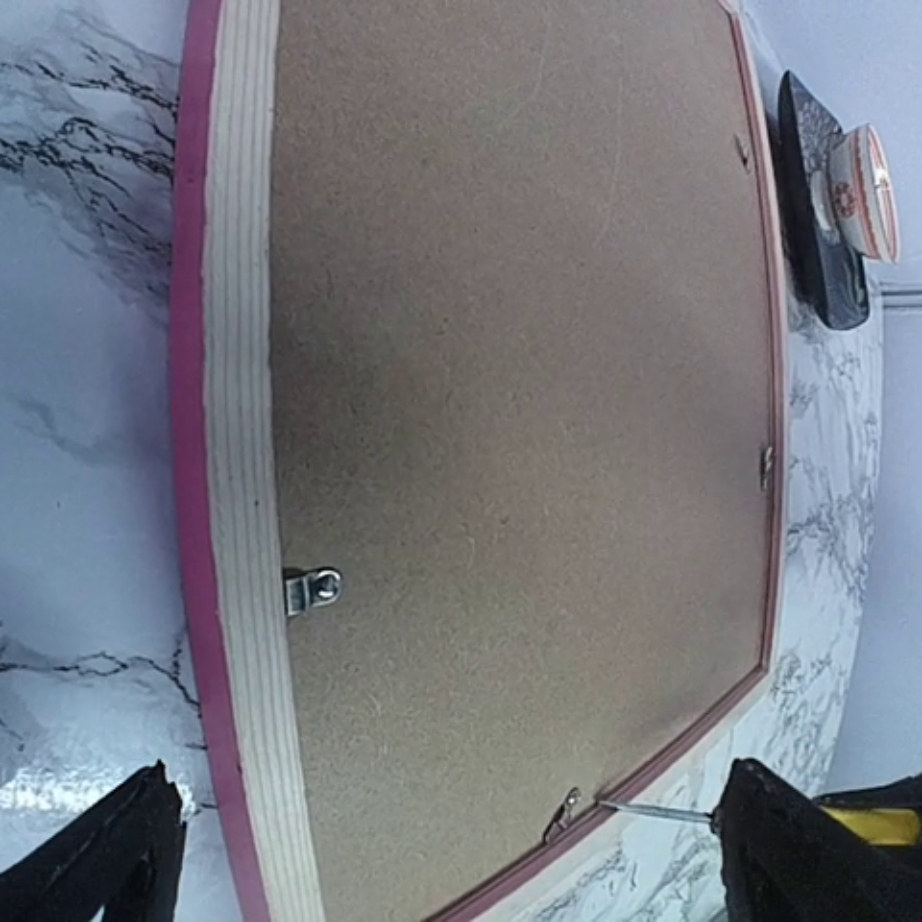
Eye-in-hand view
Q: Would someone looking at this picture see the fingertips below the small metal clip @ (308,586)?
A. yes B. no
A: A.
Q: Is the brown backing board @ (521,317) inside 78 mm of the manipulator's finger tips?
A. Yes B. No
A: B.
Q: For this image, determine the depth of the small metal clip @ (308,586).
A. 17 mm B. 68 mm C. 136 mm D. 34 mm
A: C.
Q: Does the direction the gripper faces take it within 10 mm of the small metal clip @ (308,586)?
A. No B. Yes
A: A.
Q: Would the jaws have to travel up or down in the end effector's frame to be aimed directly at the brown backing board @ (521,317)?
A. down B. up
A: B.
